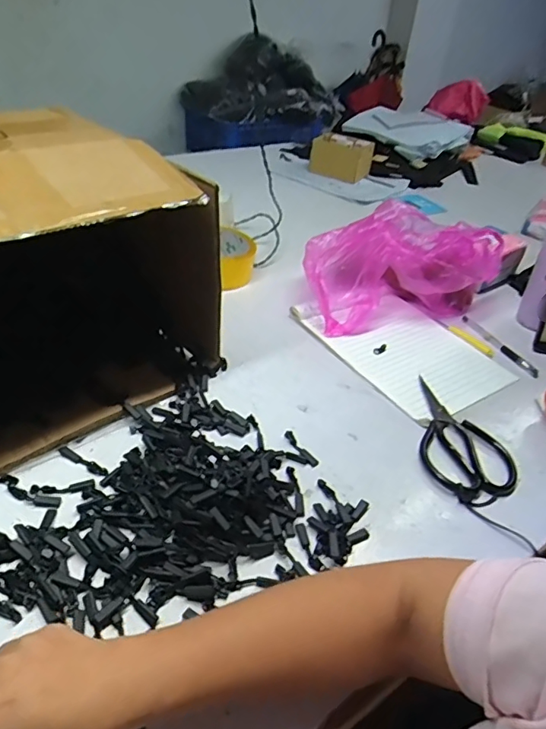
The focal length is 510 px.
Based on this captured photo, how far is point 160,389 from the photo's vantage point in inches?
23.77

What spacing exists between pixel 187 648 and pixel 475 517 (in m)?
0.32

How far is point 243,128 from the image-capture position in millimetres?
2458

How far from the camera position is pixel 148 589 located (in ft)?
1.36

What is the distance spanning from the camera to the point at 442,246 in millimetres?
753

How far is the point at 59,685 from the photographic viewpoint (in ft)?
0.96

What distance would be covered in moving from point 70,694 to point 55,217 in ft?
1.13

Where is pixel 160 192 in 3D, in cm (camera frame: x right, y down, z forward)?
(-10.7, -16.4, 48.5)

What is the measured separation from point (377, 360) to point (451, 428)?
0.14m

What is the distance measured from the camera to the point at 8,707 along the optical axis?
0.28 metres

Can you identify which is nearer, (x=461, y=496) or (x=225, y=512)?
(x=225, y=512)

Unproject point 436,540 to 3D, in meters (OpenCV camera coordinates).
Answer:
(0.156, 0.169, 0.485)

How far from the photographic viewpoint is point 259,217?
3.137ft

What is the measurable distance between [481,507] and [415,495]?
65 mm

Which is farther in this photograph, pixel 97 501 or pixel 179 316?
pixel 179 316

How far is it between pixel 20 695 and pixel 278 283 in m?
0.66

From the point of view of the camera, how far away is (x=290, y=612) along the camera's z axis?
0.32m

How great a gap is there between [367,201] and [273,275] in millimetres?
454

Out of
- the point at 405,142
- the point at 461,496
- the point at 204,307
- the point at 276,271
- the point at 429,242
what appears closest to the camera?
the point at 461,496

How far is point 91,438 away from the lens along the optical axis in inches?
21.19

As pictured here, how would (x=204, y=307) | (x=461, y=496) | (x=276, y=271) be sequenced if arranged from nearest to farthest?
(x=461, y=496) → (x=204, y=307) → (x=276, y=271)

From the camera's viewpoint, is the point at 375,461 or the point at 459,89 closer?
the point at 375,461

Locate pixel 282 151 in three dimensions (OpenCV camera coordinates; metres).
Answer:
(0.028, -0.619, 1.469)
